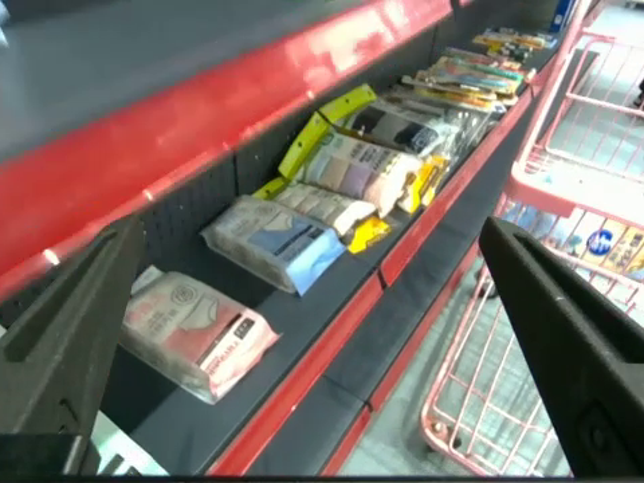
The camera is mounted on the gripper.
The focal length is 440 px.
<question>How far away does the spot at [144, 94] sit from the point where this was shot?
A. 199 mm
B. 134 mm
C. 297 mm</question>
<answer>A</answer>
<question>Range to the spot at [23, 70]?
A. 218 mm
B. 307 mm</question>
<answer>A</answer>
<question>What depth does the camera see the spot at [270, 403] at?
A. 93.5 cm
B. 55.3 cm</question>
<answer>B</answer>
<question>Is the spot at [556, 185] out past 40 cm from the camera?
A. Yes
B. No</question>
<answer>A</answer>
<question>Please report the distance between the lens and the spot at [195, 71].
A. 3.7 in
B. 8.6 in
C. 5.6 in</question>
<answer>B</answer>
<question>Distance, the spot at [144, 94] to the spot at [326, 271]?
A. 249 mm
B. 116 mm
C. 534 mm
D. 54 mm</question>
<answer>C</answer>
